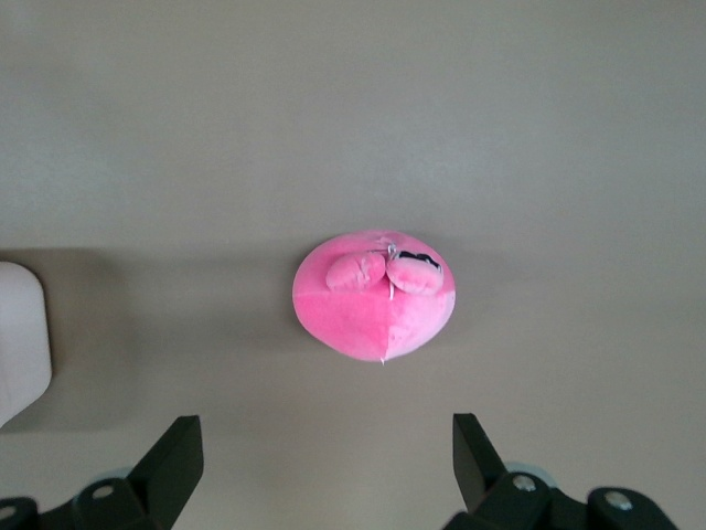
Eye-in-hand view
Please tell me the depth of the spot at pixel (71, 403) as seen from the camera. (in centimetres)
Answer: 59.4
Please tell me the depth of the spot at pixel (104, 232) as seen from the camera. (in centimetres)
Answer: 56.0
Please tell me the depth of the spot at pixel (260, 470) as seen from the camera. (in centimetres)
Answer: 61.3
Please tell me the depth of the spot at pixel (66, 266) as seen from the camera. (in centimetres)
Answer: 56.6
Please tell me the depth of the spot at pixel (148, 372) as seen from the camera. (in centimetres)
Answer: 58.9
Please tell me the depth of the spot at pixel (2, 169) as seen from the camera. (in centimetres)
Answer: 54.6
